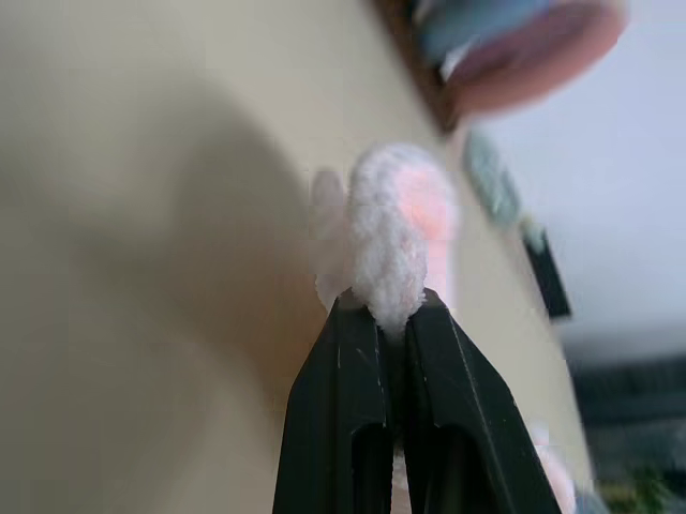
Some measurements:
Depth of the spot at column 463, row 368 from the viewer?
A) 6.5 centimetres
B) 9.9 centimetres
A
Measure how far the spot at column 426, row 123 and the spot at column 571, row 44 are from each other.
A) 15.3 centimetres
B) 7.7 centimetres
A
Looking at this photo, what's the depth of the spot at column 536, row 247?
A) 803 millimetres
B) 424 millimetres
A
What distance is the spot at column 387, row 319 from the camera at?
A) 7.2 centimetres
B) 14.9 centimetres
A
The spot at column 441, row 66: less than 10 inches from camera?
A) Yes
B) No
B
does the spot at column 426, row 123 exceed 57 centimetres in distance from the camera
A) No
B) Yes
A
